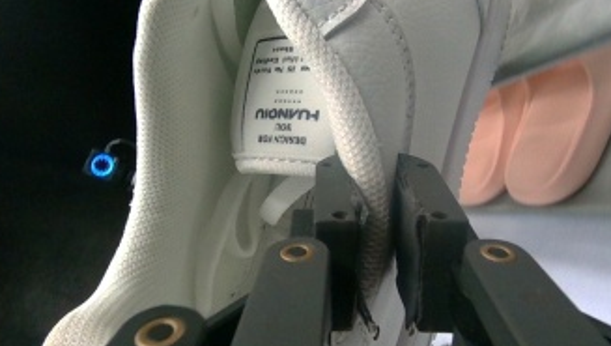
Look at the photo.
How far back from the lens is the sneaker at pixel (354, 62)? Use a full sentence.

The photo places the sneaker at pixel (354, 62) at a depth of 9.7 cm.

Could you check which is nearer to the camera, pixel (184, 197) or pixel (451, 230)? Use a full sentence.

The nearer to the camera, of pixel (184, 197) and pixel (451, 230), is pixel (451, 230).

what depth is pixel (393, 133) at
Tell me briefly.

In camera coordinates, pixel (393, 133) has a depth of 10.8 cm.

